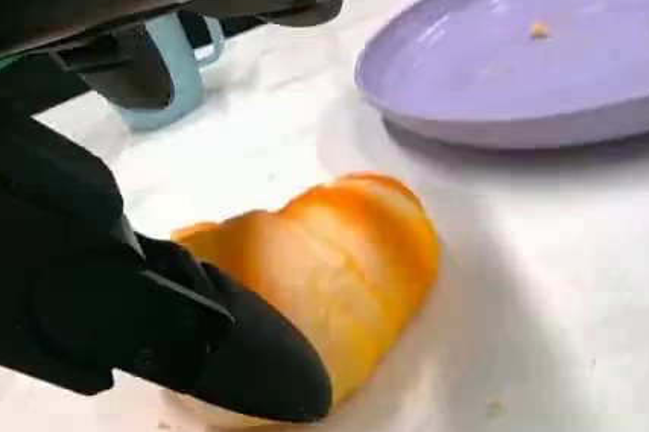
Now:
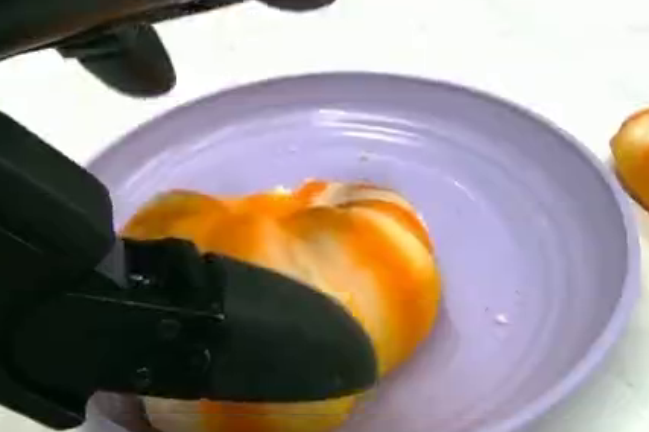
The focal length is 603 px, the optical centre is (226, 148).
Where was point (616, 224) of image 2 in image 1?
out of view
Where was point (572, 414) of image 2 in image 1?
out of view
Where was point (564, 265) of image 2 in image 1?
out of view
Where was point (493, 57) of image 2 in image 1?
out of view
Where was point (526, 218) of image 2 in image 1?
out of view
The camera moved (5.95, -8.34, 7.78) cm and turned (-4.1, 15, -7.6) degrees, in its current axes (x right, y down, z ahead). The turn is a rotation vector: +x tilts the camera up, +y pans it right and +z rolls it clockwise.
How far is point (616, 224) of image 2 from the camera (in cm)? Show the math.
Match in image 1: out of view, so can't triangulate
Depth ≈ 17.9 cm
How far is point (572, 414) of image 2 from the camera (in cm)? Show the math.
Match in image 1: out of view, so can't triangulate
Depth ≈ 15.6 cm
